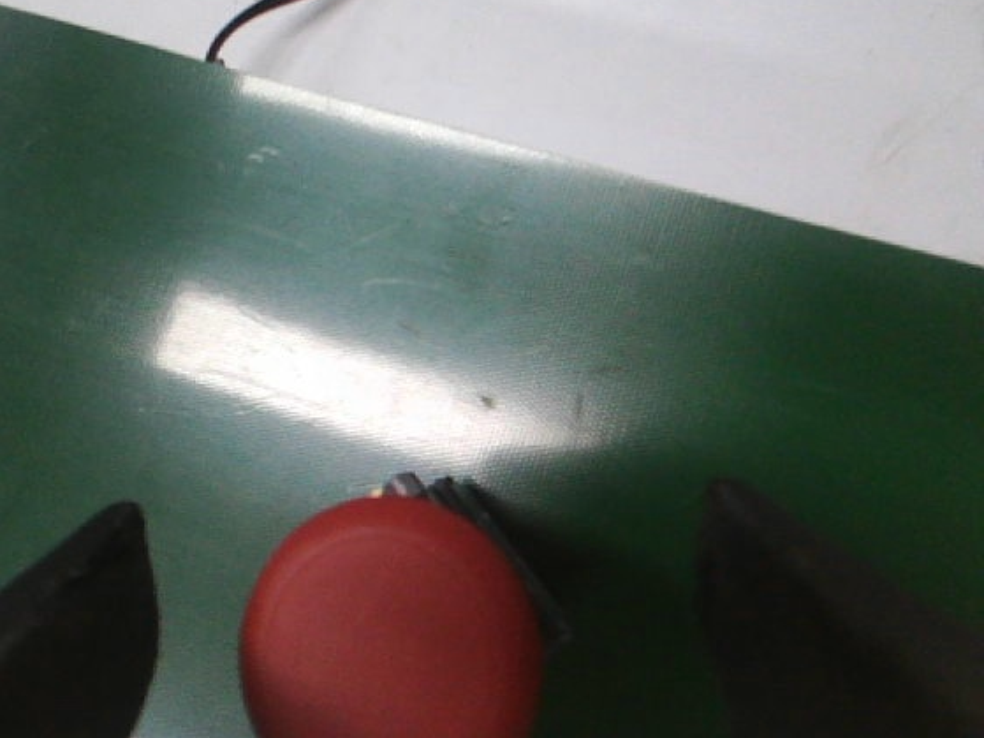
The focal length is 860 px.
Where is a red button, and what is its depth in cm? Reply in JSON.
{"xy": [391, 642], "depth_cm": 10.0}
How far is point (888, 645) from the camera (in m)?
0.076
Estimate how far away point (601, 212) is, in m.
0.185
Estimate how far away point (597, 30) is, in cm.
27.1
